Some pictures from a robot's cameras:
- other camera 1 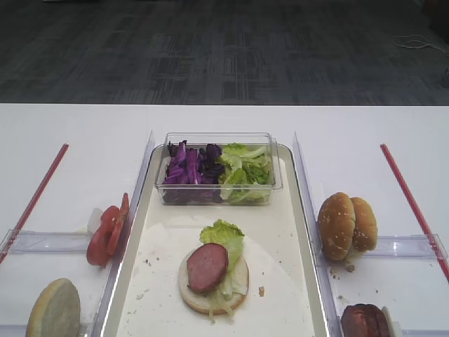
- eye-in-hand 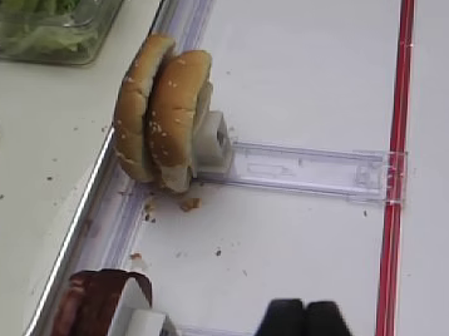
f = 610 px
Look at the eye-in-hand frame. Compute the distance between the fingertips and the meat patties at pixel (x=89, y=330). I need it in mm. 189 millimeters
